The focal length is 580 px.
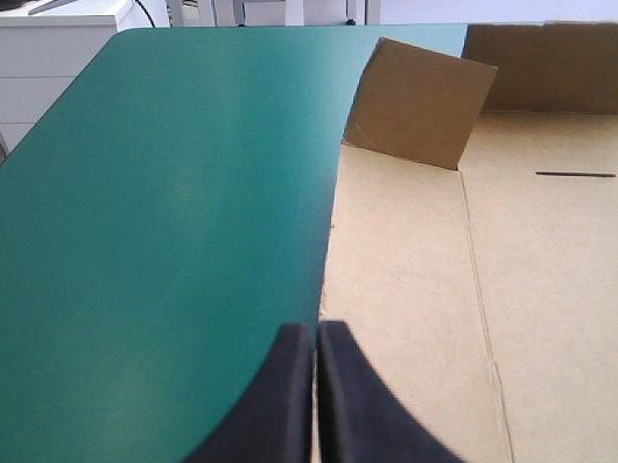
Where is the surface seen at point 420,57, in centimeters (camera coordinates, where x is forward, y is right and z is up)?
(41.3, 8.0, 12.6)

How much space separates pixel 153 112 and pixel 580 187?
1.281 feet

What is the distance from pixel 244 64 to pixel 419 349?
1.407 ft

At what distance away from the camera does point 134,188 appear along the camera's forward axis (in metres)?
0.466

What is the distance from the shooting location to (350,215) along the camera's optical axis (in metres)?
0.420

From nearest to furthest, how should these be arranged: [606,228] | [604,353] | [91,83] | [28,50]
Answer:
[604,353], [606,228], [91,83], [28,50]

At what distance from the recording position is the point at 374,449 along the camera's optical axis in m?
0.073

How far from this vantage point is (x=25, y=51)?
1409 millimetres

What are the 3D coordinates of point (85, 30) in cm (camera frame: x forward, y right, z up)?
(138.0, -53.6, 48.3)

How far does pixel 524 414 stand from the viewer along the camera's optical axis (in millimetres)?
299

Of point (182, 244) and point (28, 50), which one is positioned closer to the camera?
point (182, 244)

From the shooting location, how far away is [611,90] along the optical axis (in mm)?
502

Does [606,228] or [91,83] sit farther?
[91,83]

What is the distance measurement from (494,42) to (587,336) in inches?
10.04

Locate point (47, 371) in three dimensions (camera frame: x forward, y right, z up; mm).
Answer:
(330, -147, -79)

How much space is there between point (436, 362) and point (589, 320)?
0.323 ft

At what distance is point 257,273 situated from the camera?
385 millimetres

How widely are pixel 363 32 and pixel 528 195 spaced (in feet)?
1.182

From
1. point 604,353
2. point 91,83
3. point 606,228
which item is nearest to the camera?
point 604,353

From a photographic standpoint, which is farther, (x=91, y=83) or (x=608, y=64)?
(x=91, y=83)

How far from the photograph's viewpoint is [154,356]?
335 millimetres

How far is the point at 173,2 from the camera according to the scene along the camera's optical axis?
1.747m

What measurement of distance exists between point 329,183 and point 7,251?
0.241 meters
